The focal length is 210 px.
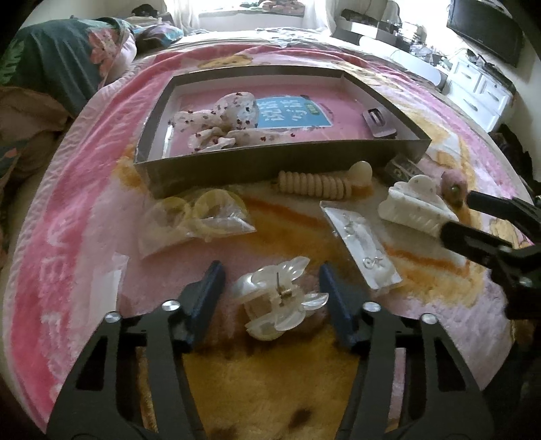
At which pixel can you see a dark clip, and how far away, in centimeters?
[379,124], 21.0 centimeters

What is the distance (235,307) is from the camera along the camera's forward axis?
10.6 centimetres

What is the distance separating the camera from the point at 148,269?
0.12 m

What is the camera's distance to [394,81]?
0.46m

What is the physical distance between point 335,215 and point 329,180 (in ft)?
0.12

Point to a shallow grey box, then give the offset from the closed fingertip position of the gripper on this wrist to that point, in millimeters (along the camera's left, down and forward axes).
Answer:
(236, 169), offset (24, -68, 18)

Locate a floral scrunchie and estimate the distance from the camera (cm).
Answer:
(219, 118), 18.2 cm

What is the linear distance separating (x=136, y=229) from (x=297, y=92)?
0.949 feet

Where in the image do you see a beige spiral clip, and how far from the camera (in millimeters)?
[321, 184], 153 millimeters

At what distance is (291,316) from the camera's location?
9.0cm

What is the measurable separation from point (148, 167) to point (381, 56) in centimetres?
139.4

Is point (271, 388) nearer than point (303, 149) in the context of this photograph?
Yes

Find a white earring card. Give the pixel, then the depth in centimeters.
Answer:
(362, 247), 11.3 centimeters

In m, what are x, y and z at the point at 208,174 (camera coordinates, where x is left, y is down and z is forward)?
(0.045, -0.030, 0.146)

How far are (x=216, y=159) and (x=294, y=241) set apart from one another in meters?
0.08

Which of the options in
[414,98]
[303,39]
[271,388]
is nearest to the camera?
[271,388]

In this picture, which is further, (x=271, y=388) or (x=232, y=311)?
(x=232, y=311)

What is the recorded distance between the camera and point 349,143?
0.15m

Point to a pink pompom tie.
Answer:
(455, 186)

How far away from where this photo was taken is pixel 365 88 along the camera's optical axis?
264 mm

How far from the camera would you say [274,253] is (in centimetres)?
12.9

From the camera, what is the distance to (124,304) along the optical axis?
3.89 inches

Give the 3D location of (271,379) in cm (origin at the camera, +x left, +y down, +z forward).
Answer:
(-0.1, 8.4, 8.2)
